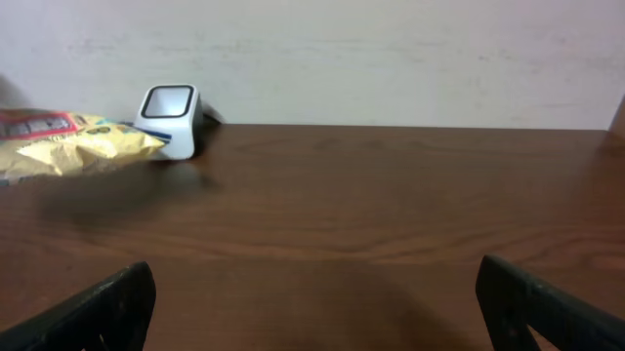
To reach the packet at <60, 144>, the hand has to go left.
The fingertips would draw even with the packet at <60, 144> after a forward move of 8 in.
